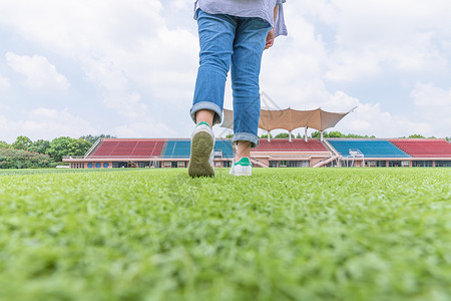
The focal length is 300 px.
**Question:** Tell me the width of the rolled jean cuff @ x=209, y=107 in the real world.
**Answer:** About 0.14 m, judging by the image.

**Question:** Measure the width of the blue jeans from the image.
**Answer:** Somewhere near 0.34 m.

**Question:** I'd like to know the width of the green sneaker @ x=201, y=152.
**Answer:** 0.09 m or so.

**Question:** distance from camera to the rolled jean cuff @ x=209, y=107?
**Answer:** 1.40 m or so.

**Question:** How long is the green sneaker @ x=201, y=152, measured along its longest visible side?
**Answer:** I'd say 0.24 m.

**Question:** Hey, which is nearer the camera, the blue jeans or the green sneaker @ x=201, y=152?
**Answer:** The green sneaker, it seems.

